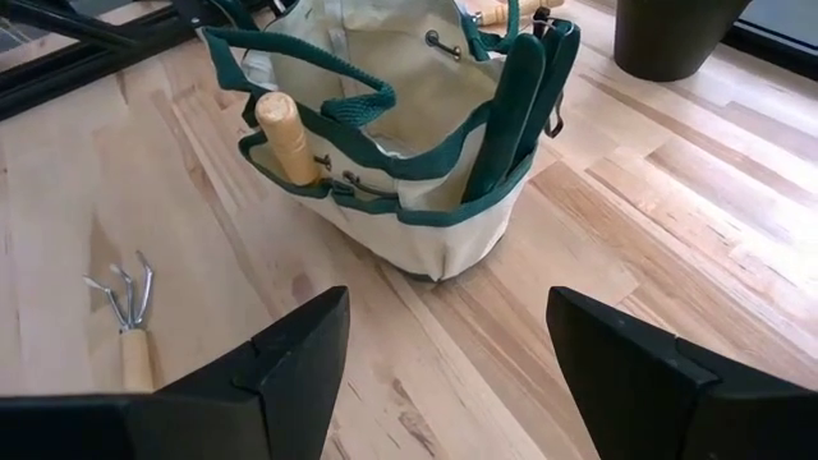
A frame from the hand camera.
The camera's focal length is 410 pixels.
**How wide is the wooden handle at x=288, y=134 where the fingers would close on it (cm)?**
1.9 cm.

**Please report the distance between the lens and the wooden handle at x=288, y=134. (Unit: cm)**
19.0 cm.

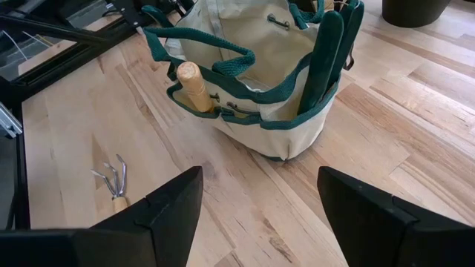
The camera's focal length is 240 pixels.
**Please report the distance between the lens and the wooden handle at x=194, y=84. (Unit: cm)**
20.0 cm.

